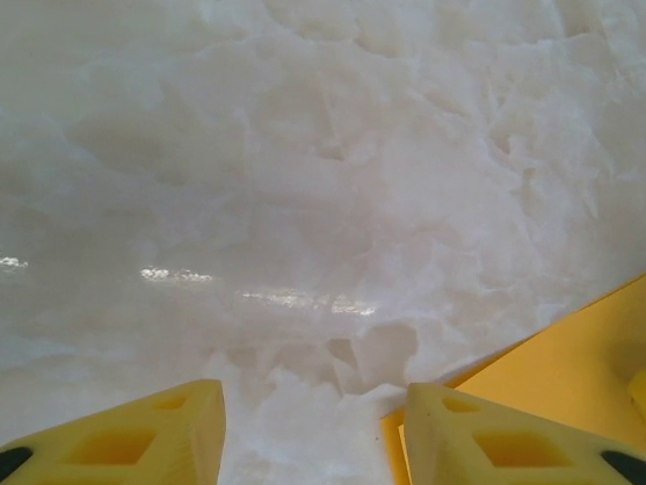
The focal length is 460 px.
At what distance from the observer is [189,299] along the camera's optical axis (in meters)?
0.141

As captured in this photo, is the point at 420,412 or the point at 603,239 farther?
the point at 603,239

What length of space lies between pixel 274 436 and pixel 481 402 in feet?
0.306

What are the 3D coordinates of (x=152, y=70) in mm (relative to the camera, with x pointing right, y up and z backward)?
(-51, 52, -135)

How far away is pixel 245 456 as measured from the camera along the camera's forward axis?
0.490 feet

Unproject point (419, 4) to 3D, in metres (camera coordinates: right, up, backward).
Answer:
(0.038, 0.095, -0.181)

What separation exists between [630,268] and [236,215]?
220mm

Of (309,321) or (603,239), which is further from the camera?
(603,239)

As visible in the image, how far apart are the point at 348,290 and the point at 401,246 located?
29 millimetres

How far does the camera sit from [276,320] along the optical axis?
15.4 centimetres

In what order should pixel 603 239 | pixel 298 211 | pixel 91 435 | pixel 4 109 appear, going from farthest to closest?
1. pixel 603 239
2. pixel 298 211
3. pixel 4 109
4. pixel 91 435

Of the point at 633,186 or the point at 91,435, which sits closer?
the point at 91,435

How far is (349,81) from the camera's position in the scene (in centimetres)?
16.6

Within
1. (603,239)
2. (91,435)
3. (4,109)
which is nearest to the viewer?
(91,435)

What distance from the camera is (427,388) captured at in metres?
0.087

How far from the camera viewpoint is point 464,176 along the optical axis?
0.192 m

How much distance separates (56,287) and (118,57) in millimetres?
68

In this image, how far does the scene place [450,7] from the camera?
18.8 centimetres

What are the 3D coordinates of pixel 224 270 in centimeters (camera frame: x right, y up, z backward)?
(-3.2, -0.9, -14.6)

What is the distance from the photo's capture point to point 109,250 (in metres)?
0.130

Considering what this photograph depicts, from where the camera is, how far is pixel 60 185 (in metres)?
0.124

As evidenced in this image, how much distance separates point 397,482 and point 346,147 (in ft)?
0.423

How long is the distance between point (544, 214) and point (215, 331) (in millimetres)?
161
